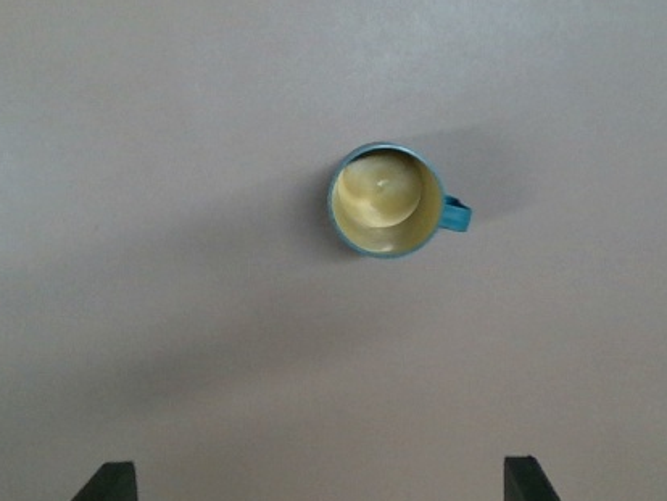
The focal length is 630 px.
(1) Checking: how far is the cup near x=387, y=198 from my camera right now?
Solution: 53.6 cm
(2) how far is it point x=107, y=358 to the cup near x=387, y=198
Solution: 29.3 cm
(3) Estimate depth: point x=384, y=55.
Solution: 50.8 cm
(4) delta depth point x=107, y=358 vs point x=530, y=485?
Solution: 44.8 cm
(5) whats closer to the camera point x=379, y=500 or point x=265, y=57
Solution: Point x=265, y=57
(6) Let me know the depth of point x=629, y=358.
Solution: 56.3 cm
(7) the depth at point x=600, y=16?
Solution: 49.5 cm
